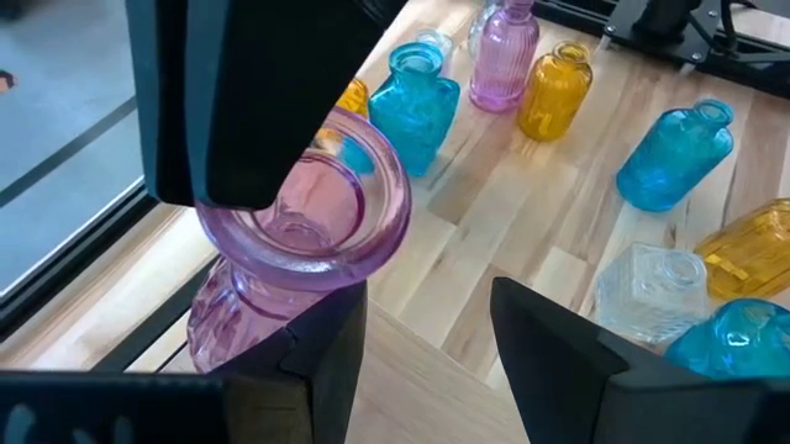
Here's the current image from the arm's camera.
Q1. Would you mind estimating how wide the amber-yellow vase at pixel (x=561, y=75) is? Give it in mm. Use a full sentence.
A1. A grasp on the amber-yellow vase at pixel (x=561, y=75) requires a jaw opening of about 60mm.

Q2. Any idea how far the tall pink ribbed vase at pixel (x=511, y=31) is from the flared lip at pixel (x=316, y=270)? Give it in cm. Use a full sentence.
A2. The real-world distance between the tall pink ribbed vase at pixel (x=511, y=31) and the flared lip at pixel (x=316, y=270) is approximately 40.6cm.

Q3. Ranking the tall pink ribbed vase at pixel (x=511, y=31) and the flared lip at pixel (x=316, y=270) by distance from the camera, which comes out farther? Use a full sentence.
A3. Looking at the tall pink ribbed vase at pixel (x=511, y=31) and the flared lip at pixel (x=316, y=270), the one further back is the tall pink ribbed vase.

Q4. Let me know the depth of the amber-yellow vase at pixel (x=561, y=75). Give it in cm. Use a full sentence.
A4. Seen from the camera, the amber-yellow vase at pixel (x=561, y=75) lies at a depth of 40.3cm.

